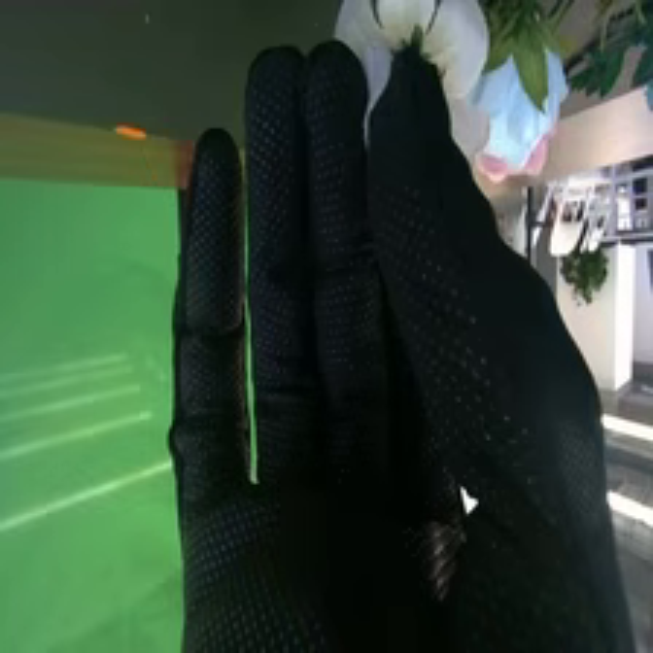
distance camera pixel (88,281)
Answer in a sentence.
It's 103.3 centimetres away.
Estimate the camera's range to pixel (85,333). Answer in a sentence.
The depth is 103.4 centimetres.
Estimate the camera's range to pixel (71,368). Tell me briefly.
Somewhere near 101.5 centimetres.
Estimate depth: pixel (499,123). Tell me briefly.
Looks like 12.7 centimetres.
